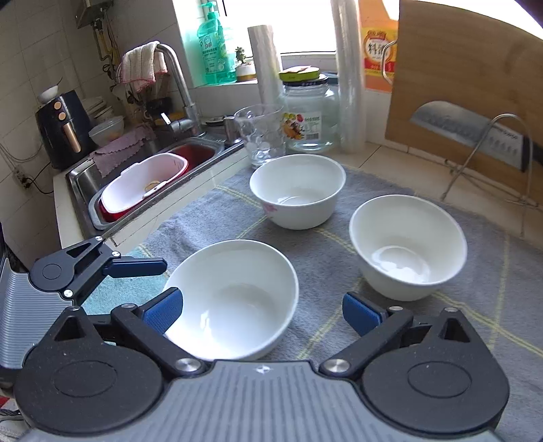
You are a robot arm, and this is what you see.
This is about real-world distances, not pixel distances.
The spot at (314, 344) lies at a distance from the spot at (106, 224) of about 405 mm.
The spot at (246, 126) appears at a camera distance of 353 mm.
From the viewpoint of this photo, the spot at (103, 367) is 47 mm away.
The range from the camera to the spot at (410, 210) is 221 mm.
